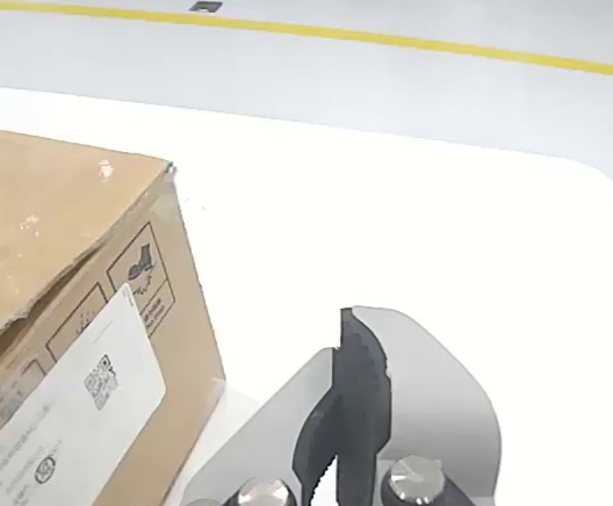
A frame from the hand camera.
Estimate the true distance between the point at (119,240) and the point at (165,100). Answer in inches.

71.3

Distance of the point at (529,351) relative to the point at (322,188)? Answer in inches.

9.3

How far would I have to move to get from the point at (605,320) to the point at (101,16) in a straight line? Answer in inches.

97.3

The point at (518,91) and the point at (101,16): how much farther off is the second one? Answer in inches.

18.1

